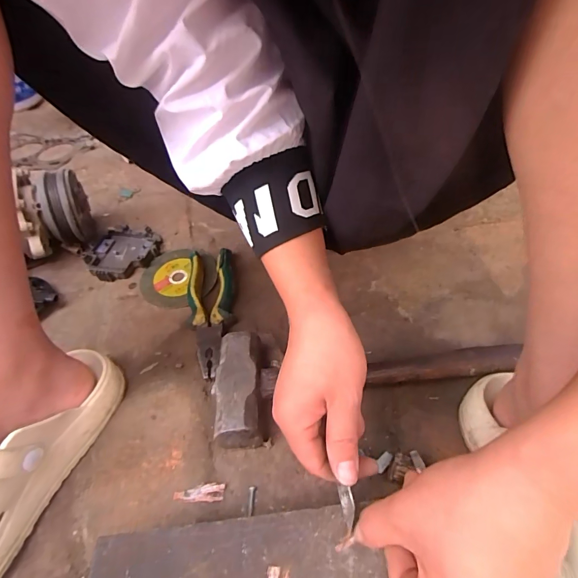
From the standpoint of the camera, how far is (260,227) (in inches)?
10.83

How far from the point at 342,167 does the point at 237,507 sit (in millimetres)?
285

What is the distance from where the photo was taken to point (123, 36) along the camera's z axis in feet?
0.737

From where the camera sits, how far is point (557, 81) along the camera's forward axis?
166 millimetres

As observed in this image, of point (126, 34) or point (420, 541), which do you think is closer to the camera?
point (420, 541)

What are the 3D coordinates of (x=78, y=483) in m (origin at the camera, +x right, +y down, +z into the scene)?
(-0.188, 0.174, 0.342)

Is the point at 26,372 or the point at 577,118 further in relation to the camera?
the point at 26,372

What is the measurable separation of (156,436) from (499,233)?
1.624ft

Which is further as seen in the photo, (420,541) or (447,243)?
(447,243)

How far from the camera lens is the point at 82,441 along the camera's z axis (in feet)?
1.161

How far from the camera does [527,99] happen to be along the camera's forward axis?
0.180 meters

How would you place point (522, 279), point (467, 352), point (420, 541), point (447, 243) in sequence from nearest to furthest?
point (420, 541) < point (467, 352) < point (522, 279) < point (447, 243)

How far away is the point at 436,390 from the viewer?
379mm

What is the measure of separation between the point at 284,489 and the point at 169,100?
315 mm

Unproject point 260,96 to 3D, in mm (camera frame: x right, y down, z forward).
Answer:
(-19, -128, 255)

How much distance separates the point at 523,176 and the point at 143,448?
36.6 centimetres

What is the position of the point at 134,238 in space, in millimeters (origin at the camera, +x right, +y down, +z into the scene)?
(-228, -74, 564)

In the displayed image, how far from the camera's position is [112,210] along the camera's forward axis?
633 millimetres

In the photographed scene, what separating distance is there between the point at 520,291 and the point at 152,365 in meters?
0.435

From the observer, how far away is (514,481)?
168 mm

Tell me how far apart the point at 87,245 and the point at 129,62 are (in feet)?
1.263

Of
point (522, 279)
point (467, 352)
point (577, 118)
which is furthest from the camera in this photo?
point (522, 279)

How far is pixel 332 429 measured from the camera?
0.261 meters
